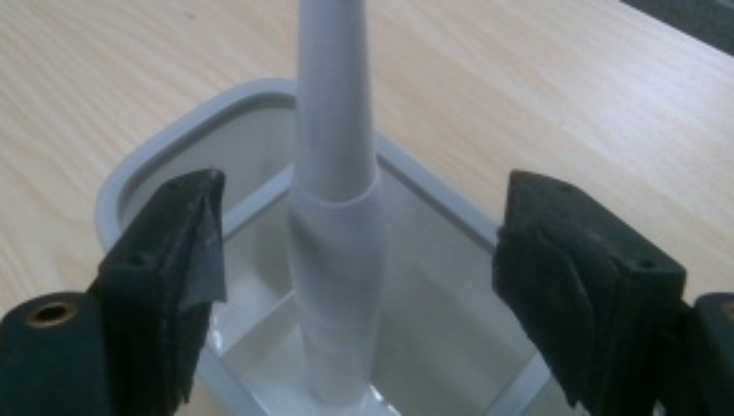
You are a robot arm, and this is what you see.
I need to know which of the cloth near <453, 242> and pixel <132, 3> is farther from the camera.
no cloth in view

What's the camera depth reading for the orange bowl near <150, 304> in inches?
orange bowl not found

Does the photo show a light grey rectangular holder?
yes

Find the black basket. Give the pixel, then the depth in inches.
black basket not visible

